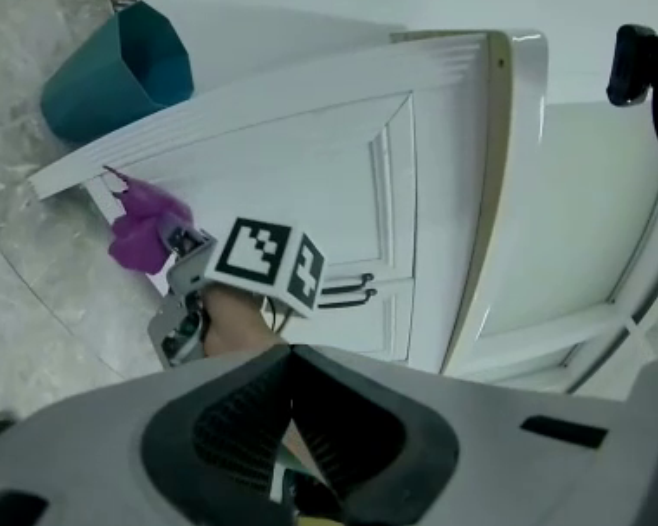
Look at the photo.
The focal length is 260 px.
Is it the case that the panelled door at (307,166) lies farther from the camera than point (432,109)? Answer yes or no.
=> yes
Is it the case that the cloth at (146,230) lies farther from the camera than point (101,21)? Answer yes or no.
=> no
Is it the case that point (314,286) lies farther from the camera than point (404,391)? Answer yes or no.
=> yes
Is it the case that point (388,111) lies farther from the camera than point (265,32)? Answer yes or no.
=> no
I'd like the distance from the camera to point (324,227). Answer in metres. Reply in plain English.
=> Around 0.369 meters.
